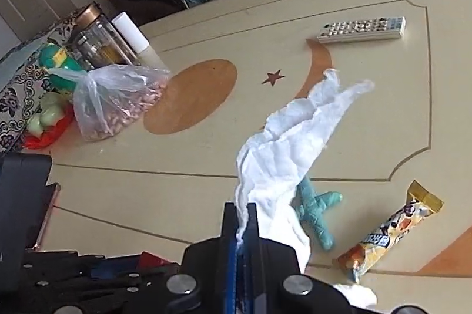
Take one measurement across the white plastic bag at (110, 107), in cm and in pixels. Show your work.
True size ≈ 14.1 cm
Opposite edges: (107, 65), (112, 135)
Apparent size = √((112 - 107)² + (135 - 65)²) = 70 px
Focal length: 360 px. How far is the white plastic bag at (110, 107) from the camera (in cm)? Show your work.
Depth = focal length × true size / apparent size = 360 × 14.1 / 70 = 72.5 cm
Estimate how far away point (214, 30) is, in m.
0.820
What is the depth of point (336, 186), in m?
0.376
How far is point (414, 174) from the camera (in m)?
0.335
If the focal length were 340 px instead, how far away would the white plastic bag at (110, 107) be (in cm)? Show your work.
Depth = focal length × true size / apparent size = 340 × 14.1 / 70 = 68.5 cm
